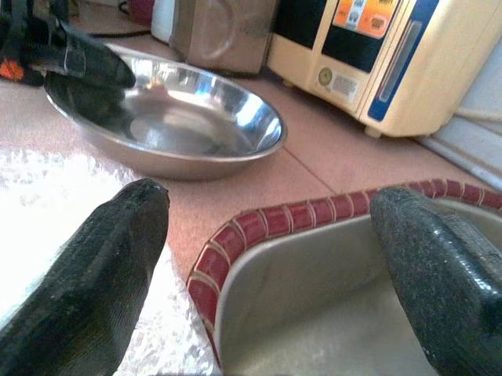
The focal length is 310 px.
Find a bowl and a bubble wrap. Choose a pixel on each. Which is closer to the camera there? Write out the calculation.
Bowl: pixel (187, 124), depth: about 26.9 cm
Bubble wrap: pixel (51, 191), depth: about 16.3 cm
Depths: 16.3 < 26.9
Closer: bubble wrap
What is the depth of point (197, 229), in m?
0.17
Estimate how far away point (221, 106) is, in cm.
28.4
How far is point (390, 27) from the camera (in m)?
0.28
